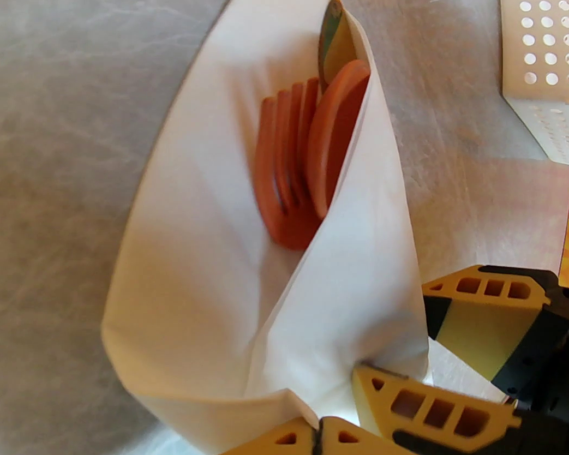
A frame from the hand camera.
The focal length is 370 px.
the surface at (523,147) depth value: 24.2 centimeters.
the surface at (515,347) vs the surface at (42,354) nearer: The surface at (42,354).
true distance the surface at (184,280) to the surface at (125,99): 4.6 centimeters.
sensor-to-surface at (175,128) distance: 8.1 centimeters.
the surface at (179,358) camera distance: 9.0 centimeters.
